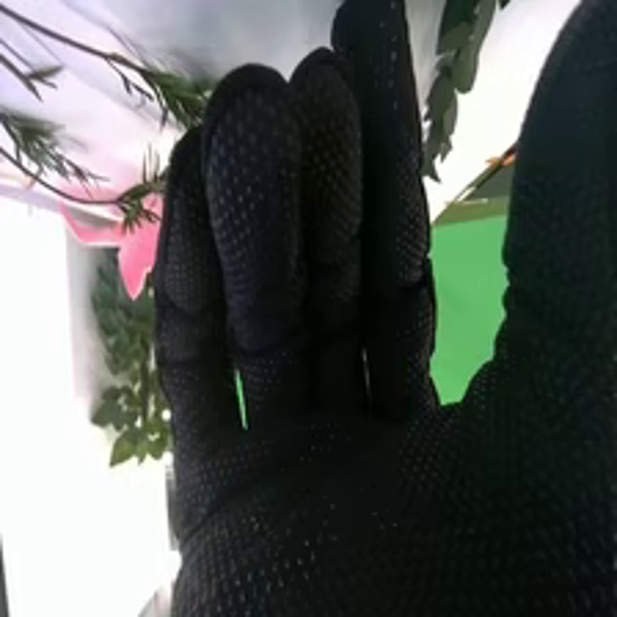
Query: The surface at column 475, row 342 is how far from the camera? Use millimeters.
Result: Estimated at 1115 millimeters.
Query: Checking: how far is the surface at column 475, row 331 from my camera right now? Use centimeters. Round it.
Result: The surface at column 475, row 331 sits about 111 centimeters away.
